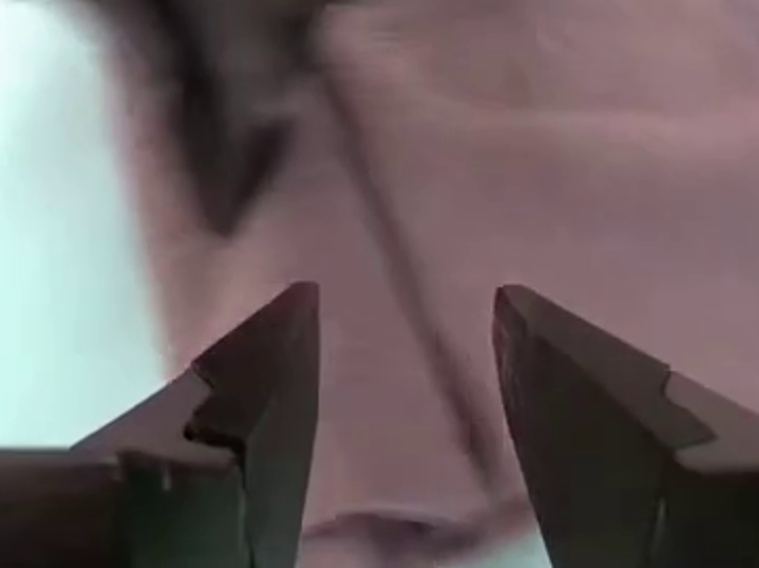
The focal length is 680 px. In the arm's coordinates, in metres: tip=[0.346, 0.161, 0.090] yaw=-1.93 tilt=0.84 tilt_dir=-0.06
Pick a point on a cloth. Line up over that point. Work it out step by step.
Cloth: at (713, 133)
Going straight down, the gripper lands at: (482, 398)
Offset right in the picture: about 0.075 m
Offset up in the picture: about 0.075 m
Picture right, in the arm's axes = (cos(yaw), sin(yaw)) = (cos(-1.93), sin(-1.93)) = (-0.352, -0.936)
Picture up, in the arm's axes = (-sin(yaw), cos(yaw)) = (0.936, -0.352)
Move = offset right * picture right + offset up * picture up = 0.075 * (-0.352, -0.936) + 0.075 * (0.936, -0.352) = (0.044, -0.097) m
Goal = tip + move = (0.346, 0.161) + (0.044, -0.097) = (0.390, 0.064) m
Distance to move = sqrt(0.044^2 + (-0.097)^2) = 0.107 m
Lined up to begin with (within 0.02 m)? 0.107 >= 0.02, so no
